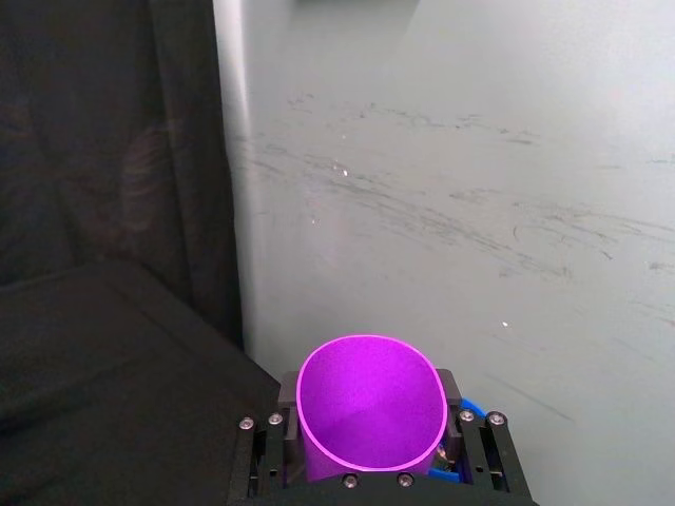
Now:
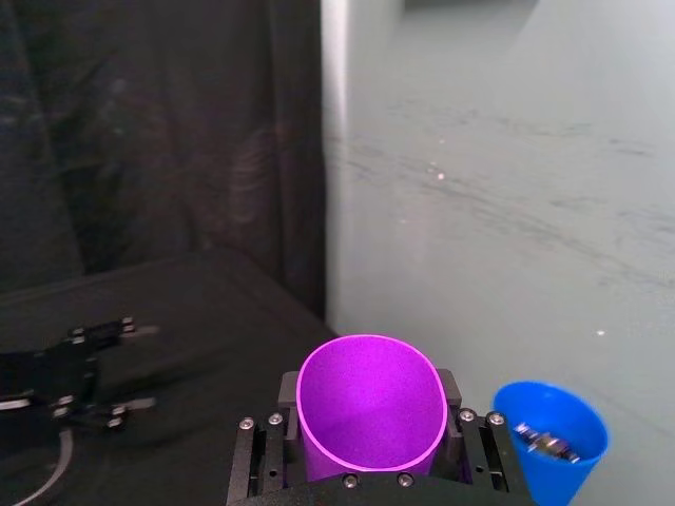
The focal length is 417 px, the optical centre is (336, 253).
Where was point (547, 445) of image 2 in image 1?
hidden
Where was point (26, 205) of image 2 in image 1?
out of view
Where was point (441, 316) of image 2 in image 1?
[356, 318]
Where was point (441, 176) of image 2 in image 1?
[346, 173]
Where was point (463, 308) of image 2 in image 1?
[376, 308]
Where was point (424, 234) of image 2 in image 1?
[334, 234]
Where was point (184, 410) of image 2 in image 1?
[42, 459]
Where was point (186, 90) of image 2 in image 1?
[53, 82]
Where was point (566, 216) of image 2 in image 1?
[466, 209]
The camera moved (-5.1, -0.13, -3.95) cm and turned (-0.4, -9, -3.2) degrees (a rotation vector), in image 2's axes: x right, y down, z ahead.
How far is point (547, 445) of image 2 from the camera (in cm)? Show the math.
In image 1: hidden, so can't triangulate
Depth ≈ 25.5 cm
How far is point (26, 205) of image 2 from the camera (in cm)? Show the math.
In image 1: out of view, so can't triangulate
Depth ≈ 66.7 cm
